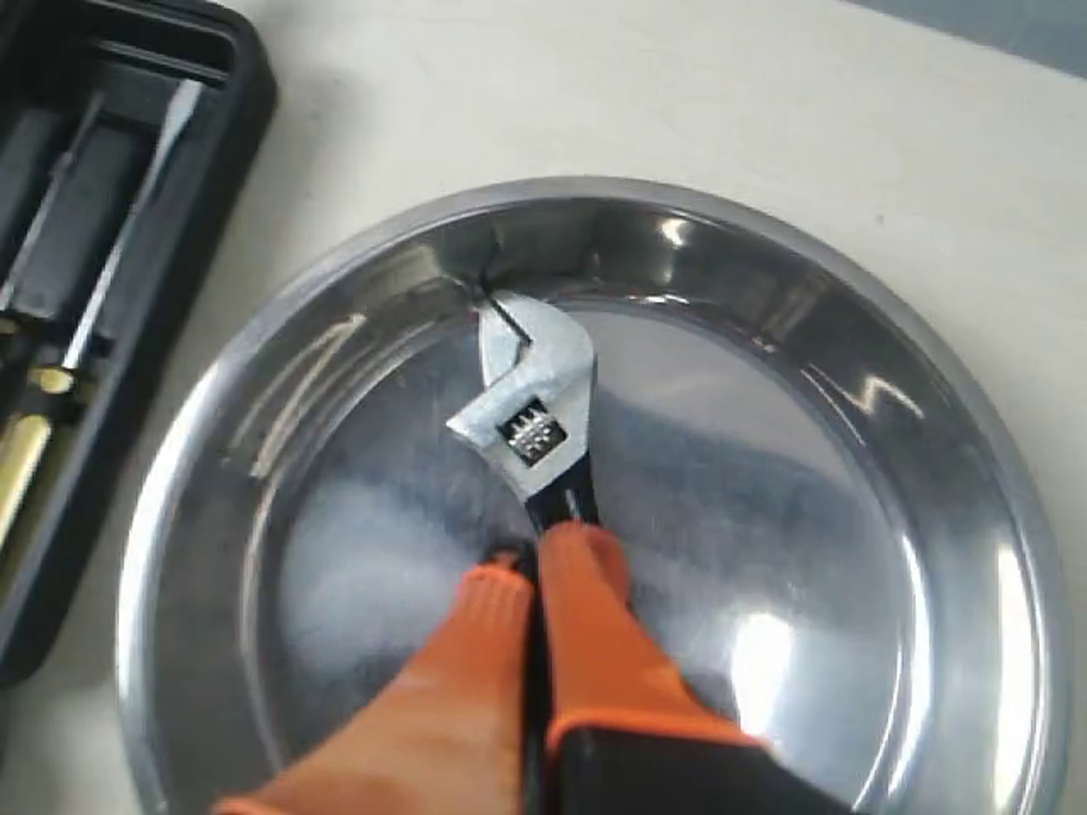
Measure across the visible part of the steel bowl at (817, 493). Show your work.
Real size: about 23.2 cm
Opposite edges: (143, 495), (1035, 497)
Size in the image = sqrt((1035 - 143)^2 + (497 - 495)^2) = 892 px
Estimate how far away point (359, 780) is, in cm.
6.2
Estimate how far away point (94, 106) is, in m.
0.267
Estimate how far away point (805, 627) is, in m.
0.235
